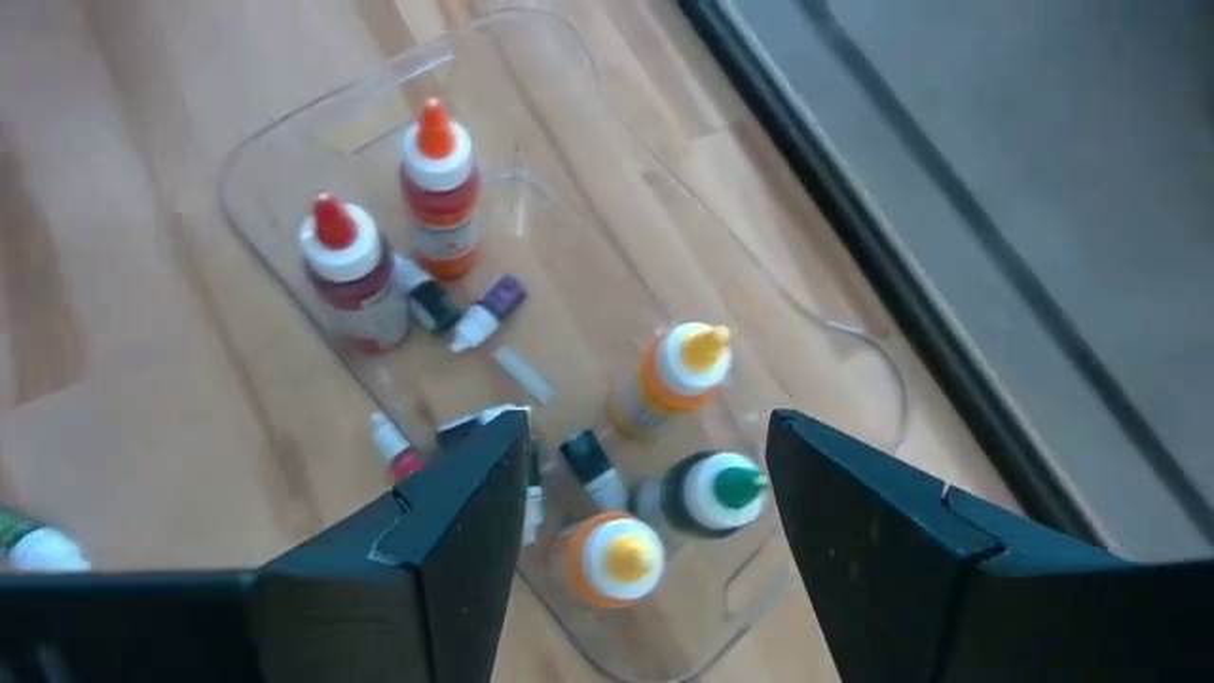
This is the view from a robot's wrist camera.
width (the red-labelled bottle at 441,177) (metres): 0.032
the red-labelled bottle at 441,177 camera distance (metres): 0.255
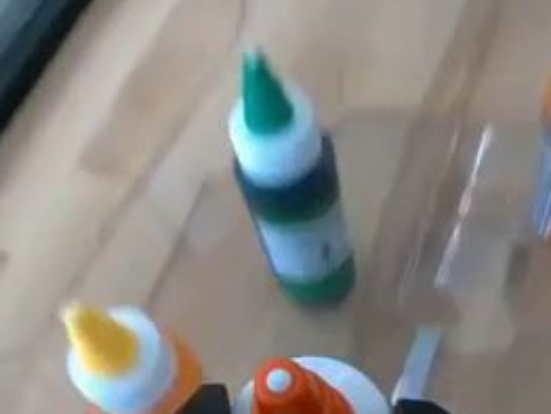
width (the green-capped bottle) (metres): 0.031
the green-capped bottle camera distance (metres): 0.204
